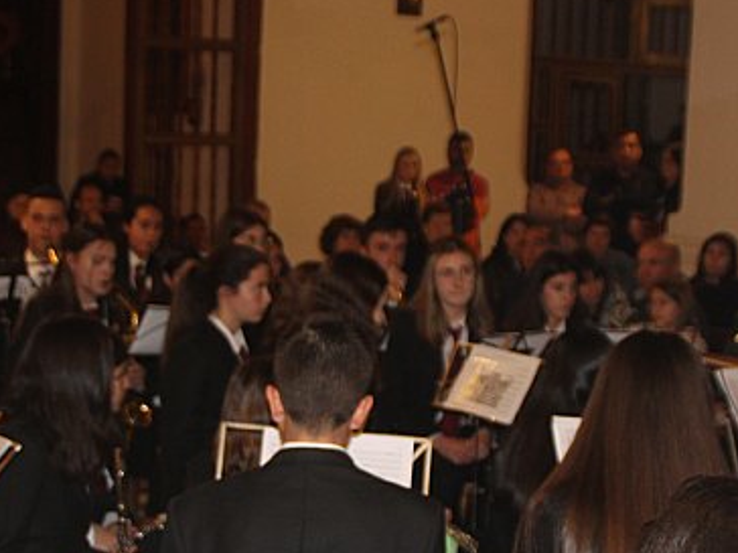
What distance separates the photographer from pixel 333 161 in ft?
42.5

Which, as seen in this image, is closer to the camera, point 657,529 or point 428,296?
point 657,529

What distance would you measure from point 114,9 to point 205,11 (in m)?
1.84

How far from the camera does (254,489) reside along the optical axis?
10.8ft

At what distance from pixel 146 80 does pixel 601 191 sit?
3.39 metres

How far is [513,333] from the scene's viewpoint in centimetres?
704

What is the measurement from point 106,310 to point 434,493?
65.0 inches

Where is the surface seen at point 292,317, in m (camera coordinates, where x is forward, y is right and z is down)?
(6.51, -0.28, 0.15)

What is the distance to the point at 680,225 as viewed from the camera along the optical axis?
10381 millimetres

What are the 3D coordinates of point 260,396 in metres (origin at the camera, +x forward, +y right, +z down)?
(4.66, -0.29, 0.32)

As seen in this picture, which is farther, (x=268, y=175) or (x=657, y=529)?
(x=268, y=175)

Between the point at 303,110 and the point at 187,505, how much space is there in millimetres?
9704

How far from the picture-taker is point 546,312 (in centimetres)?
736

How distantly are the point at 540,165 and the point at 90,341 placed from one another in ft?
31.3

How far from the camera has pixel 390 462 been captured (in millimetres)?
4310

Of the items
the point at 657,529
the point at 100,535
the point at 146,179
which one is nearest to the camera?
the point at 657,529

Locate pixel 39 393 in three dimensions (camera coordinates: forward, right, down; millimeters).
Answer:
(4529, -844, 302)

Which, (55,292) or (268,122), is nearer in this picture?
(55,292)

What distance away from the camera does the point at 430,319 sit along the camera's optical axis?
278 inches

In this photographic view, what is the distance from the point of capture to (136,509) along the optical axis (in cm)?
737

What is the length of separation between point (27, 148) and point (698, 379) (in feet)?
39.3

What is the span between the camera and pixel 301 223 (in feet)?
42.2

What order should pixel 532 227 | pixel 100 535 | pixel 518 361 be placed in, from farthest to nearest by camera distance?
1. pixel 532 227
2. pixel 518 361
3. pixel 100 535
